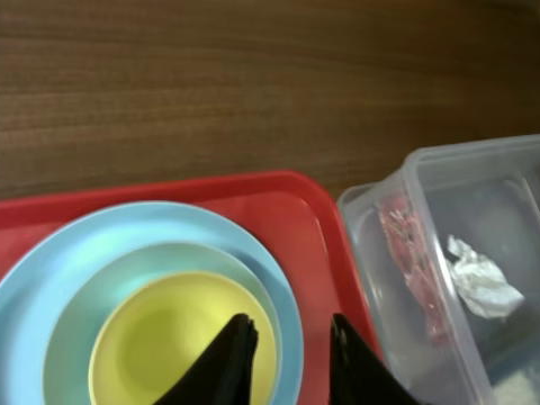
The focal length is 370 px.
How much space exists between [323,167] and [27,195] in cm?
22.2

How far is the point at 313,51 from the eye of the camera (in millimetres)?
369

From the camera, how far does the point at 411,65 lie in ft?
1.395

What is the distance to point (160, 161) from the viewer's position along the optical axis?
10.82 inches

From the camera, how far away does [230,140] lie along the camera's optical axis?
30.2 centimetres

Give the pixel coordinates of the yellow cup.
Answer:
(170, 339)

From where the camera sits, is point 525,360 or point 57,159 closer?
point 57,159

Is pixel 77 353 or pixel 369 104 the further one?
pixel 369 104

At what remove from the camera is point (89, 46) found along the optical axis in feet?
0.921

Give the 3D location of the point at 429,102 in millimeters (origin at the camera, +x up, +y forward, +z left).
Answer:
(118, 419, -188)

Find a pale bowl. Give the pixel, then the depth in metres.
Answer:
[69,327], 0.193 metres

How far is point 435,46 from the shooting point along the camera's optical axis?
45.7 cm

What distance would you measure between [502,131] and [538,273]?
189 mm

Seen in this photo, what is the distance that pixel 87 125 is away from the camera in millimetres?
263

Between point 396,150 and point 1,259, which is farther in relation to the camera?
point 396,150

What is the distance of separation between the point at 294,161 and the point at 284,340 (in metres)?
0.149

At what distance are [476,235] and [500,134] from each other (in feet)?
0.558

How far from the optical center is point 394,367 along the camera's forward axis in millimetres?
289

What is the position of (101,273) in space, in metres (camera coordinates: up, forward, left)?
(-0.037, 0.196, 0.088)
